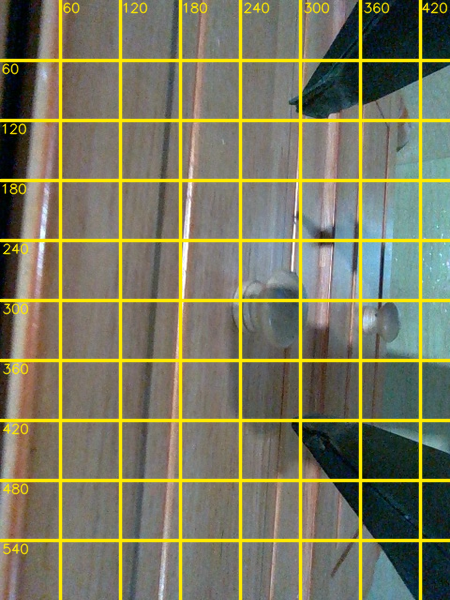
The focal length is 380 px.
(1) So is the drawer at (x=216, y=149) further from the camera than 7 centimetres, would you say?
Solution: Yes.
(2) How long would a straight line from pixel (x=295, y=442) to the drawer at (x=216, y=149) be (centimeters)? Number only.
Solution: 10.7
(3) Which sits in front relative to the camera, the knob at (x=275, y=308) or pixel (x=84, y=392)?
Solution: pixel (x=84, y=392)
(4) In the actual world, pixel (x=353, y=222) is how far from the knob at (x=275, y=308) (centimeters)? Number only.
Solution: 12.0
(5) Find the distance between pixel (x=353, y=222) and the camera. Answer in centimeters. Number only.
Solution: 19.6
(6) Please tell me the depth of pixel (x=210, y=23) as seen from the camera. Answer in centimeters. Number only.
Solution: 8.9
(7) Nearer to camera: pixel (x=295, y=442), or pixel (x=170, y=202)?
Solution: pixel (x=170, y=202)
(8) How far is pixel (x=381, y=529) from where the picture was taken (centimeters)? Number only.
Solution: 6.8
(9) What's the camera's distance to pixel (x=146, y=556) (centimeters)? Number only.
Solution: 7.5
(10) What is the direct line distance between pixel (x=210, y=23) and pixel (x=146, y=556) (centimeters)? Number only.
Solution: 11.9
